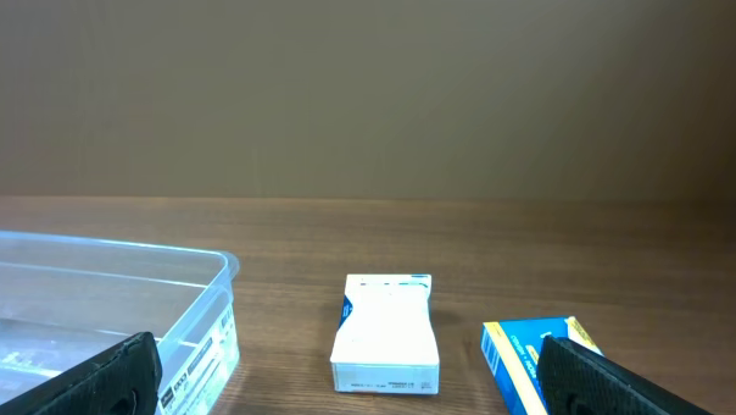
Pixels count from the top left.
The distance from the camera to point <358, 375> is 0.294 m.
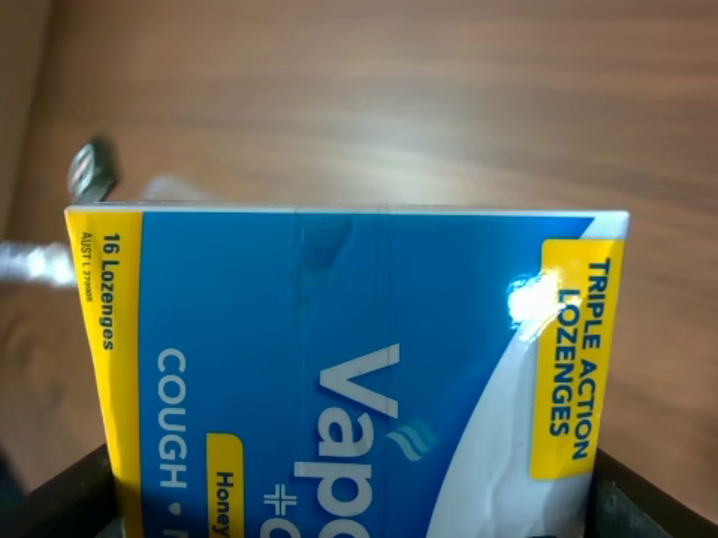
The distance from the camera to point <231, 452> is 0.071 m.
